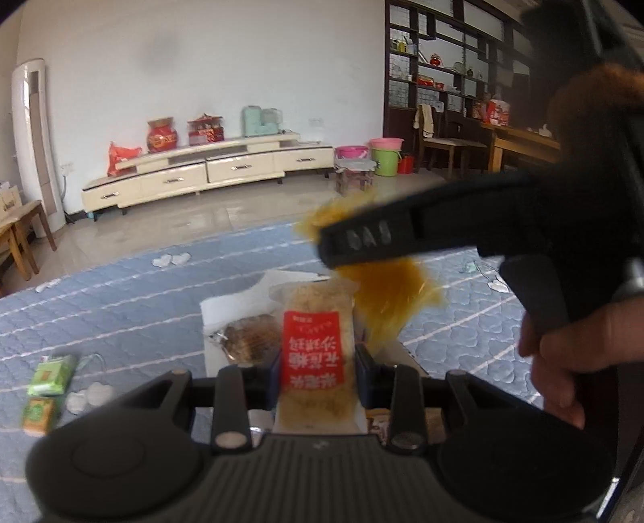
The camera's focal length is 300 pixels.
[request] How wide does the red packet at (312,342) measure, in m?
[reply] 0.026 metres
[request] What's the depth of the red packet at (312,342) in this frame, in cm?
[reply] 13.3 centimetres
